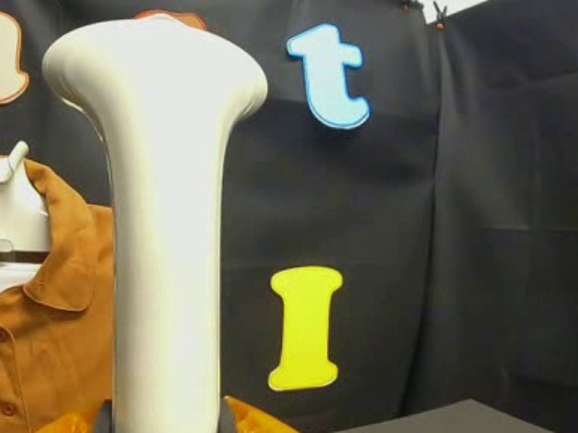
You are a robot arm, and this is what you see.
How far does pixel column 33, row 94 lie from the point of view of this shot? (Unit: m) No need to be exact.

0.80 m.

depth from camera for pixel column 392, row 35
(Unit: m) No need to be exact.

1.17 m.

Compared with pixel column 493, row 81, is the spot @ column 162, row 294 closer to the camera?

Yes.

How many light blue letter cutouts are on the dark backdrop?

There is one light blue letter cutout.

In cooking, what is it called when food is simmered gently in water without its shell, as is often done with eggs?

Poaching

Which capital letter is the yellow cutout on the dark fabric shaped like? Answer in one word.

I

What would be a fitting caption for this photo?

A smooth white object with a flared top stands close to the camera, with a brown collared garment and a black fabric backdrop behind it.

